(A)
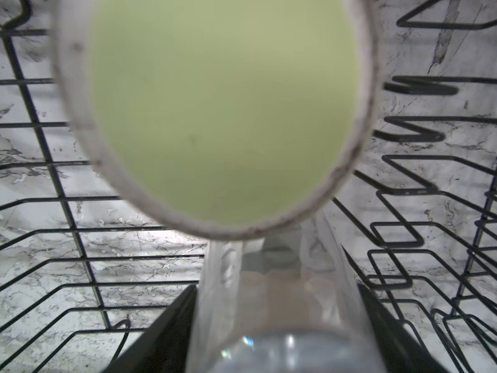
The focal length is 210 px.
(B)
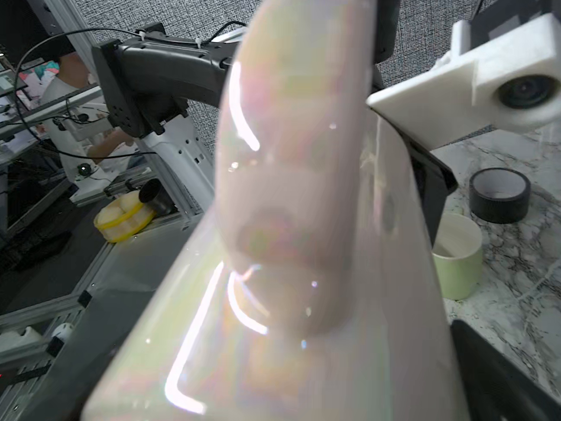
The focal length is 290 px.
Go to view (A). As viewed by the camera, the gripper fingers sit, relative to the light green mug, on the right.
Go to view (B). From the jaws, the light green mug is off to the right as seen in the photo.
